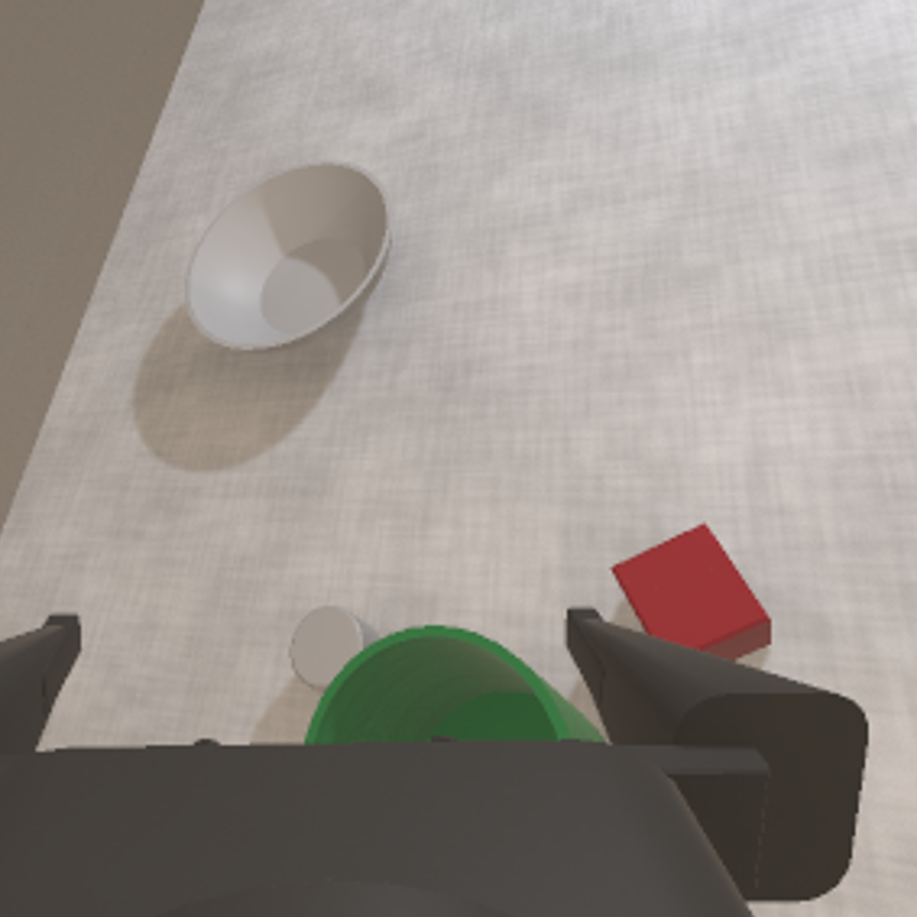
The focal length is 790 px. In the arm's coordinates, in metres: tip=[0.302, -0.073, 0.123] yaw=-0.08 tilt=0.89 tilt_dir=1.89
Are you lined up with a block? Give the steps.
Block: pixel (695, 597)
Spot straight below the gripper: (502, 728)
Error right in the picture ≈ 0.074 m
Error up in the picture ≈ 0.028 m
Picture right, in the arm's axes = (cos(yaw), sin(yaw)) = (cos(-0.08), sin(-0.08)) = (0.997, -0.080)
Picture up, in the arm's axes = (-sin(yaw), cos(yaw)) = (0.080, 0.997)
Move = error right · picture right + error up · picture up = 0.074 · (0.997, -0.080) + 0.028 · (0.080, 0.997) = (0.076, 0.022) m
Target = tip + move = (0.302, -0.073) + (0.076, 0.022) = (0.378, -0.051) m
Length of the move = √(0.076² + 0.022²) = 0.079 m
Lined up (within 0.02 m)? 0.079 ≥ 0.02, so no
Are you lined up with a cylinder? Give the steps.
Cylinder: pixel (328, 643)
Spot straight below the gripper: (502, 728)
Error right in the picture ≈ -0.058 m
Error up in the picture ≈ 0.032 m
Picture right, in the arm's axes = (cos(yaw), sin(yaw)) = (cos(-0.08), sin(-0.08)) = (0.997, -0.080)
Picture up, in the arm's axes = (-sin(yaw), cos(yaw)) = (0.080, 0.997)
Move = error right · picture right + error up · picture up = -0.058 · (0.997, -0.080) + 0.032 · (0.080, 0.997) = (-0.055, 0.037) m
Target = tip + move = (0.302, -0.073) + (-0.055, 0.037) = (0.247, -0.036) m
Length of the move = √((-0.055)² + 0.037²) = 0.066 m
Lined up (within 0.02 m)? 0.066 ≥ 0.02, so no
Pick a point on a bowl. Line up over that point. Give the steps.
Bowl: pixel (290, 257)
Spot straight below the gripper: (502, 728)
Error right in the picture ≈ -0.091 m
Error up in the picture ≈ 0.256 m
Picture right, in the arm's axes = (cos(yaw), sin(yaw)) = (cos(-0.08), sin(-0.08)) = (0.997, -0.080)
Picture up, in the arm's axes = (-sin(yaw), cos(yaw)) = (0.080, 0.997)
Move = error right · picture right + error up · picture up = -0.091 · (0.997, -0.080) + 0.256 · (0.080, 0.997) = (-0.070, 0.263) m
Target = tip + move = (0.302, -0.073) + (-0.070, 0.263) = (0.232, 0.190) m
Length of the move = √((-0.070)² + 0.263²) = 0.272 m
Lined up to begin with (within 0.02 m)? 0.272 ≥ 0.02, so no
